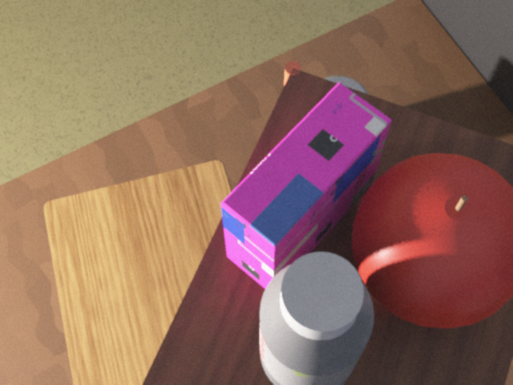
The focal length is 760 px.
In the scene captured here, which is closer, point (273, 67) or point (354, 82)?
point (354, 82)

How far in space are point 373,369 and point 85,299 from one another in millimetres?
539

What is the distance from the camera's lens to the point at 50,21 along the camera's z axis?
2051 mm

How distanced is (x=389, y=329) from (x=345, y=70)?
2.084 ft

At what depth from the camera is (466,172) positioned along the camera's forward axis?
326 millimetres

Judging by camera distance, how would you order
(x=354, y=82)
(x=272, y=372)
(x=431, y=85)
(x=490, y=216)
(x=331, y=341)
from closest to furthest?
(x=331, y=341), (x=490, y=216), (x=272, y=372), (x=354, y=82), (x=431, y=85)

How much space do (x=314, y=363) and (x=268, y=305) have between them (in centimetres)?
2.9

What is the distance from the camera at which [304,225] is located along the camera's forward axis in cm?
33.3

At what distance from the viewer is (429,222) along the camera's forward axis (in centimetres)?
31.4

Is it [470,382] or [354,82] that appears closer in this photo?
[470,382]

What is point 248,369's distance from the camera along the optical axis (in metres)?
0.361

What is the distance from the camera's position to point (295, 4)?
206.9 cm

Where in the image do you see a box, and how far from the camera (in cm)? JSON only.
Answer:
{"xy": [304, 184], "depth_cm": 32.5}

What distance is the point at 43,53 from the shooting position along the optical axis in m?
2.008

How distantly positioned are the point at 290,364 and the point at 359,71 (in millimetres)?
709

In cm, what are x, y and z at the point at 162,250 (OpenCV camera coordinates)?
(-10.7, 6.6, 86.3)

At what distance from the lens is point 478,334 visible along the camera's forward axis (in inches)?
14.46

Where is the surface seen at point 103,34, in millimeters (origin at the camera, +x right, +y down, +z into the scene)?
(-407, -419, 2031)
